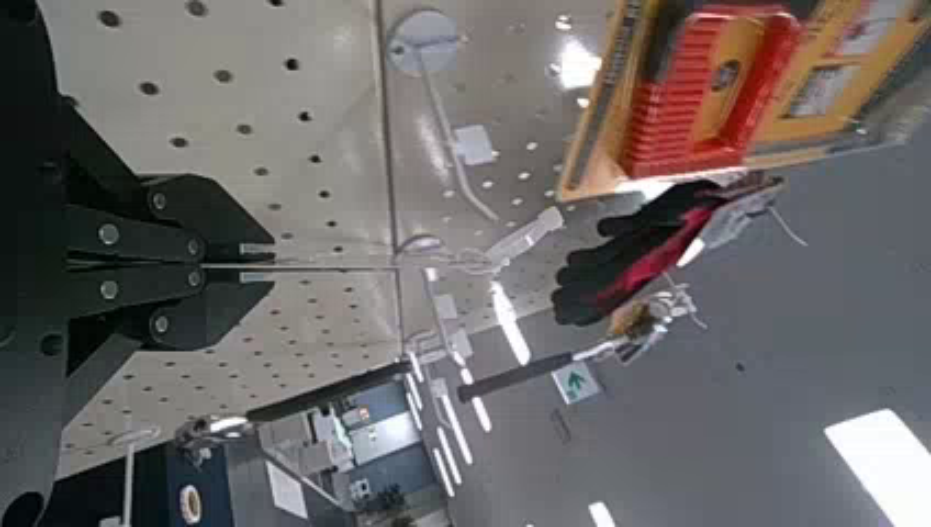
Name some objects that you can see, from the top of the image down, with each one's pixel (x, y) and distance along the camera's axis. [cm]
- thin metal rod: [378, 38]; 21.6 cm
- ceiling light: [578, 66]; 27.7 cm
- thin metal rod: [444, 126]; 27.5 cm
- black and red glove: [593, 284]; 35.6 cm
- ceiling light: [888, 460]; 127.4 cm

